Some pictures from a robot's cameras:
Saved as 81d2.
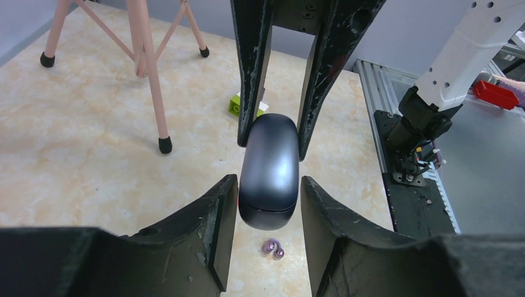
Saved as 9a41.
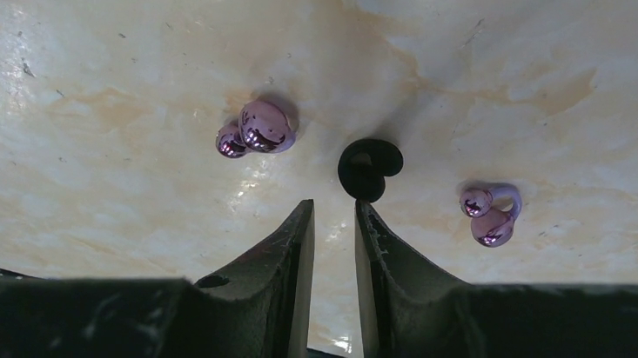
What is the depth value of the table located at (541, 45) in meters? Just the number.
0.12

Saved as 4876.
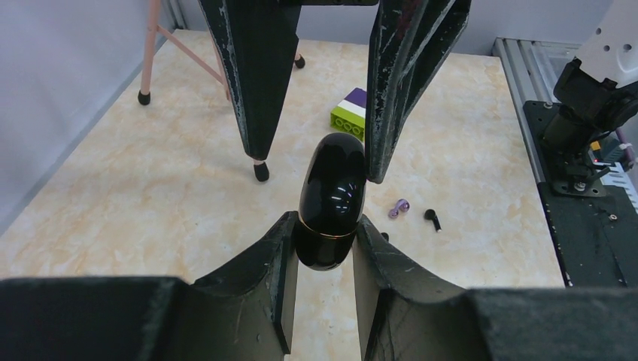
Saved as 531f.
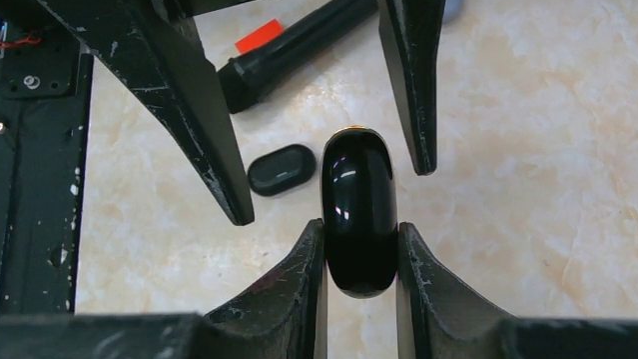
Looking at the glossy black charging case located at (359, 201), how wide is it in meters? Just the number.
0.02

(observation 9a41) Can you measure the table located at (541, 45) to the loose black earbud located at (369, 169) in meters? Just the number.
0.07

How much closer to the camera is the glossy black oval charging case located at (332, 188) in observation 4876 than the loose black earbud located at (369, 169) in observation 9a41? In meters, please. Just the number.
0.04

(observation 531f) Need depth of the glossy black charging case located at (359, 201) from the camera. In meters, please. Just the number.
0.12

